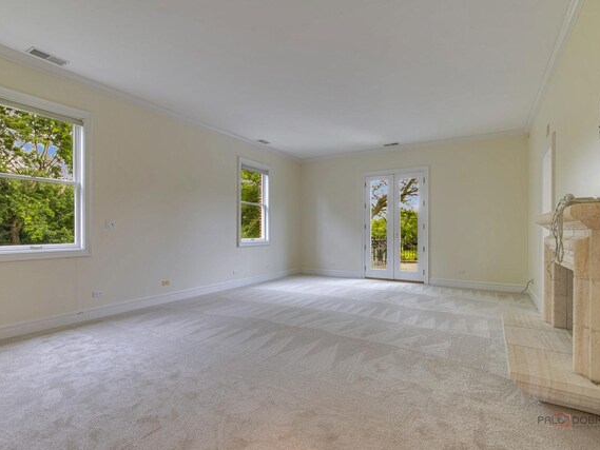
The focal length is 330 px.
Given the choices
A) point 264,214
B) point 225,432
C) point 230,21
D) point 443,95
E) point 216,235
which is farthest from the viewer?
point 264,214

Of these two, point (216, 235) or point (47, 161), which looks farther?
point (216, 235)

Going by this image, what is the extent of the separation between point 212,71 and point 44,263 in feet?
9.55

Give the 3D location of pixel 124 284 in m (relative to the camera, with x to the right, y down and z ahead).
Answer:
(-2.39, 0.81, 4.56)

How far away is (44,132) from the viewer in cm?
385

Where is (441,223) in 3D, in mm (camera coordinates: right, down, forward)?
(2880, -23, 6755)

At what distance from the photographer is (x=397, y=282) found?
7.01 meters

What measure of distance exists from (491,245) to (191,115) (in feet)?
19.3

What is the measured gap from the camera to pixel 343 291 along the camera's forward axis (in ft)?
19.9

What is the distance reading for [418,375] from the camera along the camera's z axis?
2.58m

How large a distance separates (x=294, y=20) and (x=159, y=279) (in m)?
3.96

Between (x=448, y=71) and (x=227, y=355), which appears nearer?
(x=227, y=355)

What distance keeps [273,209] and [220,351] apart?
475cm

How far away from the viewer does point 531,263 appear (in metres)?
5.55

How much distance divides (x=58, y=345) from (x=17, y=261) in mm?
1057

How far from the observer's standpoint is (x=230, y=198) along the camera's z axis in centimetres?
638

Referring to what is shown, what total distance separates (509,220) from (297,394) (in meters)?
5.60

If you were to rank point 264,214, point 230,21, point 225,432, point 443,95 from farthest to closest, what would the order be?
point 264,214, point 443,95, point 230,21, point 225,432

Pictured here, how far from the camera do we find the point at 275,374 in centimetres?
261

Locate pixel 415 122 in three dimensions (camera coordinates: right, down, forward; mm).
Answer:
(1973, -1739, 5638)

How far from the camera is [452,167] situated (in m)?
6.66

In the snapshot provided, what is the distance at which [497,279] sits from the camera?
620cm
